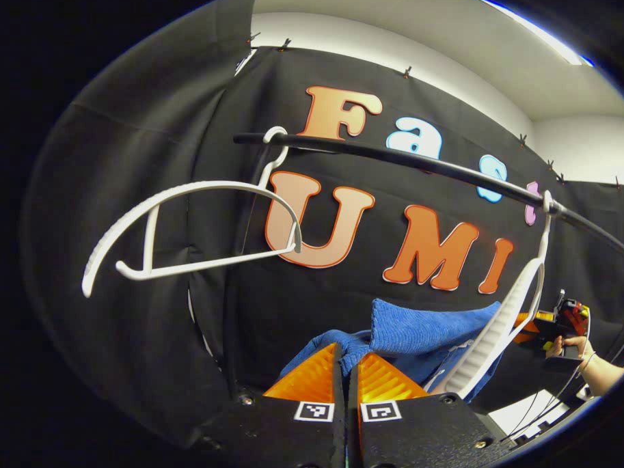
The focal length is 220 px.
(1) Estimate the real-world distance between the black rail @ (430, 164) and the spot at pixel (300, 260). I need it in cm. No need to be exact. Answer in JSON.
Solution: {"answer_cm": 58}
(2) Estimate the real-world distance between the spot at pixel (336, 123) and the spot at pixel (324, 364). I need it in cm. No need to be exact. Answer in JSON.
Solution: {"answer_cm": 77}
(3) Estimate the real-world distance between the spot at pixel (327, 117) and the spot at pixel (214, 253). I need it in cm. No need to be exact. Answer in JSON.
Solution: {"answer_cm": 67}
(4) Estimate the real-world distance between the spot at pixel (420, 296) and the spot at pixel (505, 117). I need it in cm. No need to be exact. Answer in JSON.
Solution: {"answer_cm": 133}
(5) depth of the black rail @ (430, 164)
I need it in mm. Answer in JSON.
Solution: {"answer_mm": 193}
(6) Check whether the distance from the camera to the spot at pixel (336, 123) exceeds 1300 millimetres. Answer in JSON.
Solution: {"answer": false}
